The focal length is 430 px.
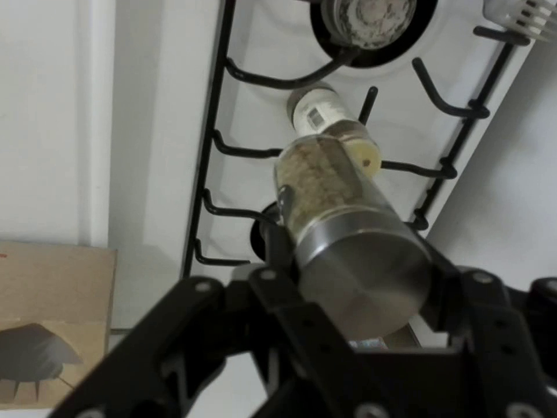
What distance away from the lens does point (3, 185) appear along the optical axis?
11.26 inches

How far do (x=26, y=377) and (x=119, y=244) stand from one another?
12.7 centimetres

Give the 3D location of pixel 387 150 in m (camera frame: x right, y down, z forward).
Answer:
(0.103, -0.056, 0.405)

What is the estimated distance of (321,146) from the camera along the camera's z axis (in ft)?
0.633

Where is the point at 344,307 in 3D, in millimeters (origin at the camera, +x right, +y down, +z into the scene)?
(21, 32, 139)

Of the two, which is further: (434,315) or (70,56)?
(70,56)

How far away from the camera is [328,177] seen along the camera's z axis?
0.167m

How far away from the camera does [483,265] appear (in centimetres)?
45.8

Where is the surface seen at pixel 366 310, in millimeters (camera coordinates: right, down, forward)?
(29, 33, 140)

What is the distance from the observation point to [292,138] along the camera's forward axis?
378 millimetres

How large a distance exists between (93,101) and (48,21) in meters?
0.050

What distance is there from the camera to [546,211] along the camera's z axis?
39.4cm

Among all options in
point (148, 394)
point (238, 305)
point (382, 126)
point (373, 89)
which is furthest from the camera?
point (382, 126)

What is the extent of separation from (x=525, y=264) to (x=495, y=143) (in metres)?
0.122

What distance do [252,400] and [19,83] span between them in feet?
1.198

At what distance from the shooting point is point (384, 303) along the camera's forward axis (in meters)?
0.140

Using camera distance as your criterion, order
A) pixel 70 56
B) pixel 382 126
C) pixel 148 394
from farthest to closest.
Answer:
pixel 382 126, pixel 70 56, pixel 148 394

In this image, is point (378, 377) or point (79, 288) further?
point (79, 288)

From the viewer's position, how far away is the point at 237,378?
458mm

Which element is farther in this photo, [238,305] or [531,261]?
[531,261]

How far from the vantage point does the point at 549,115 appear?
388mm

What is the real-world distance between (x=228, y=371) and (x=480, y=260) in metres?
0.295

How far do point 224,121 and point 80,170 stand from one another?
117 millimetres
